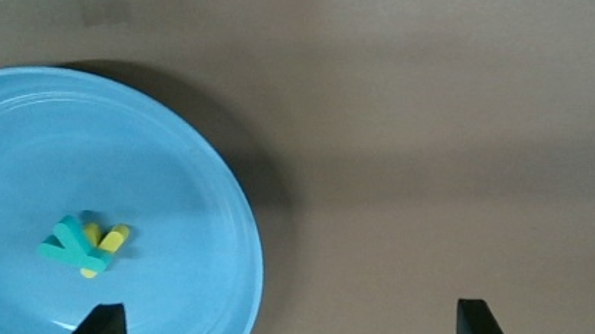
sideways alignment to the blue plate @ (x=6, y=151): left: 15.2 cm
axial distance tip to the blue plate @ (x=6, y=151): 11.7 cm
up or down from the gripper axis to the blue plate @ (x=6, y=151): up
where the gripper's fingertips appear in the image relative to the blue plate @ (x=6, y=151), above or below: below
